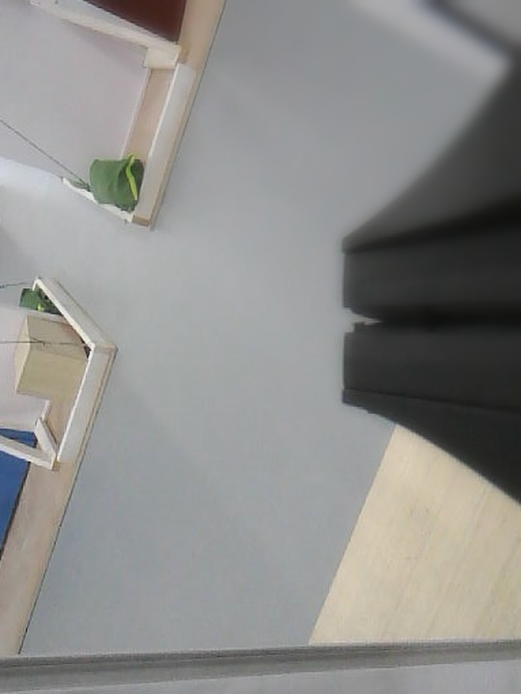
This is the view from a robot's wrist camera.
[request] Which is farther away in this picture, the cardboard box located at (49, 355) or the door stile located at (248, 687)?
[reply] The cardboard box
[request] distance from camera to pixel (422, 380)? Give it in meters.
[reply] ~0.09 metres
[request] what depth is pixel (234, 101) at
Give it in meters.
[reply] ~2.21 metres
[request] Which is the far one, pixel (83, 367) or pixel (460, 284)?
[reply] Pixel (83, 367)
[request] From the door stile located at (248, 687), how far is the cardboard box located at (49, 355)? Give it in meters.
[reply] ~2.28 metres
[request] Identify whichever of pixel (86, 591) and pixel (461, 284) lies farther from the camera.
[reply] Pixel (86, 591)
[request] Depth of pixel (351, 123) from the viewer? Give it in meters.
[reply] ~1.69 metres
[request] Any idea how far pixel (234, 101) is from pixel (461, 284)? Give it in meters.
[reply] ~2.28 metres
